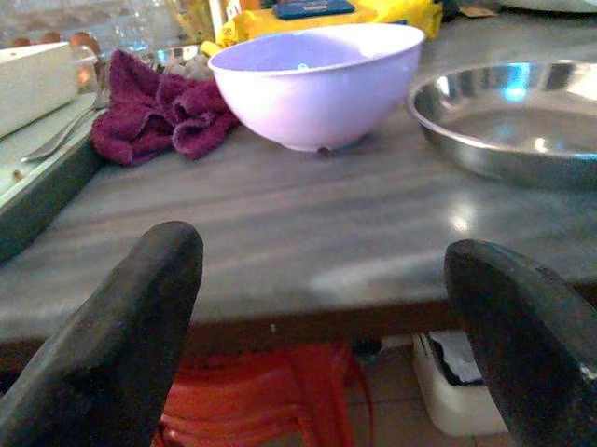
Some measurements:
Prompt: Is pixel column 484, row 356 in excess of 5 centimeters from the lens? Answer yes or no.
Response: yes

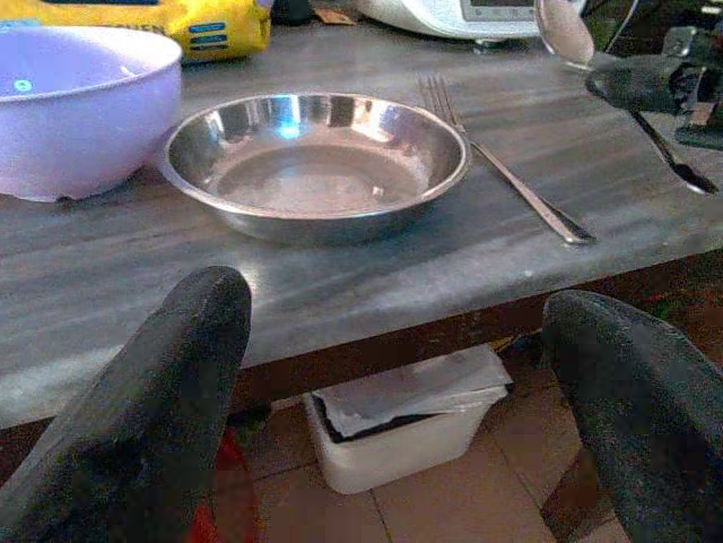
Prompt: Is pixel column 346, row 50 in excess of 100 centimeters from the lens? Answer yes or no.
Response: no

